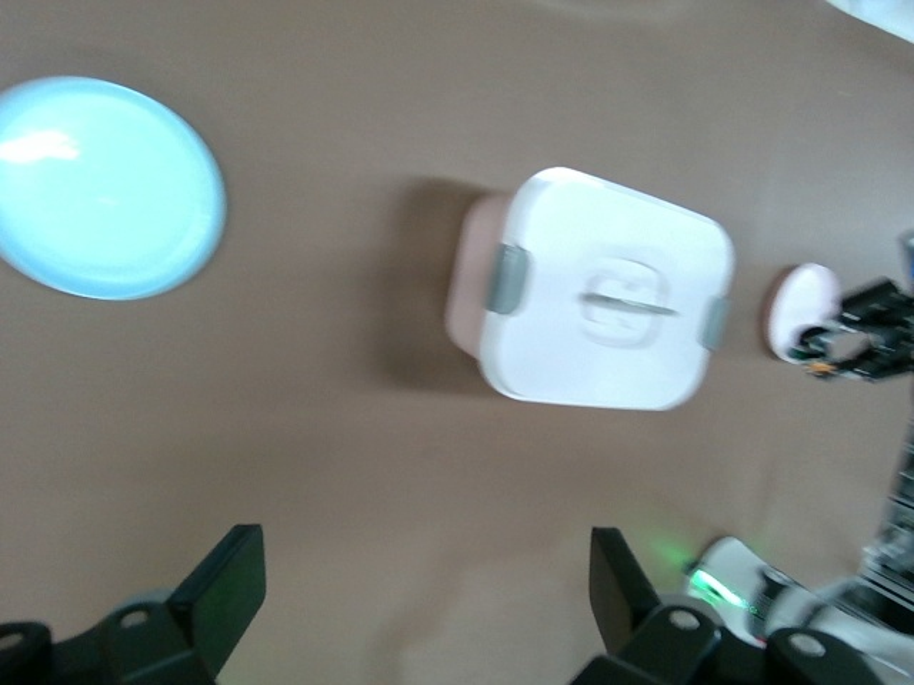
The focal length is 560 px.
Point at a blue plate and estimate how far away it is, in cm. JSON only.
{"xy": [112, 193], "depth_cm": 49.5}
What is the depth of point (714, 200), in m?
0.86
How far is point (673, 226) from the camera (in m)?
0.62
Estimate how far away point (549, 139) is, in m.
0.69
